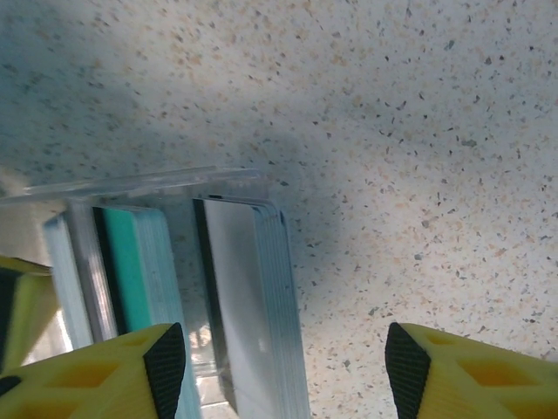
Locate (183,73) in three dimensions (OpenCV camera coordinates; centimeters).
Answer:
(-4.4, -6.4, 15.6)

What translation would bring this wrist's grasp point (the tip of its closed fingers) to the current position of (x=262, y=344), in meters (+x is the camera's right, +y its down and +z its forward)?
(-0.007, 0.006, 0.013)

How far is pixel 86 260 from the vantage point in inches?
4.85

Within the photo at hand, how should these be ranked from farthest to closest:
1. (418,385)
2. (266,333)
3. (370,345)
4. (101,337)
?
(370,345), (101,337), (266,333), (418,385)

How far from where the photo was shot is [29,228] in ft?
0.538

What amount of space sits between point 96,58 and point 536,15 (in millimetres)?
204

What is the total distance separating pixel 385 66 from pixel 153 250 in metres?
0.130

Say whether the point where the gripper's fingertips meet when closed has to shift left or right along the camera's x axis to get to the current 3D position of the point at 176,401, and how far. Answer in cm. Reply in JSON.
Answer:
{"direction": "left", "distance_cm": 2.8}

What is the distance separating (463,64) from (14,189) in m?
0.221

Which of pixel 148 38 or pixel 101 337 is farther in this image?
pixel 148 38

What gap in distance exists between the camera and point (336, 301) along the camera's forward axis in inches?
6.94

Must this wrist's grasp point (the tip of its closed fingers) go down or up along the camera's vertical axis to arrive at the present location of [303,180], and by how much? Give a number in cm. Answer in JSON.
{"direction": "up", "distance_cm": 5.0}

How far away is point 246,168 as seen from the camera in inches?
6.44

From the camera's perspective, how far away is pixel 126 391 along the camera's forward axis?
6.2 centimetres

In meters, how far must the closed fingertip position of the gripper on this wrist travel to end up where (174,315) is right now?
0.043

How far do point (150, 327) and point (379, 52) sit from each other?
0.487 feet

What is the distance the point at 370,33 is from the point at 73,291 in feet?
0.534

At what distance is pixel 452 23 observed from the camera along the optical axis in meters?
0.157

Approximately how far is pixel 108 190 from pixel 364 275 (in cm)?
13.3

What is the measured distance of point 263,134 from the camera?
0.161 m

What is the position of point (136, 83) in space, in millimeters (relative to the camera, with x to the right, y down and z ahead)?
(-66, -59, 155)

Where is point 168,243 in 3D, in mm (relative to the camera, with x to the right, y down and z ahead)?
(-37, 10, 114)

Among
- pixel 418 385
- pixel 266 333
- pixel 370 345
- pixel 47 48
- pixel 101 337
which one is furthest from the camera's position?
pixel 370 345

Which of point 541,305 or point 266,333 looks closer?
point 266,333

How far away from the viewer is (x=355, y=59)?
157mm

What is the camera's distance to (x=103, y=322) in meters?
0.125

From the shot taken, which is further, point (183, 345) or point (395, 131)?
point (395, 131)
